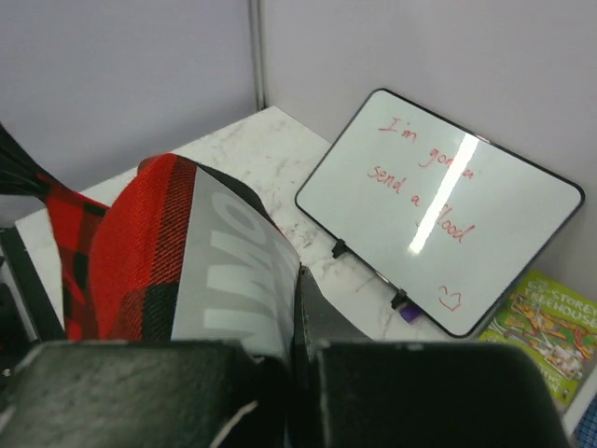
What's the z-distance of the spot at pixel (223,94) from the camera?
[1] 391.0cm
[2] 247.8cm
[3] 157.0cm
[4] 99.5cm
4
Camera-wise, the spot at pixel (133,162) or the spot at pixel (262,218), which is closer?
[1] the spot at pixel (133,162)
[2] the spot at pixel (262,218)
2
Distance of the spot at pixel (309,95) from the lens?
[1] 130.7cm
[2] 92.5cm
2
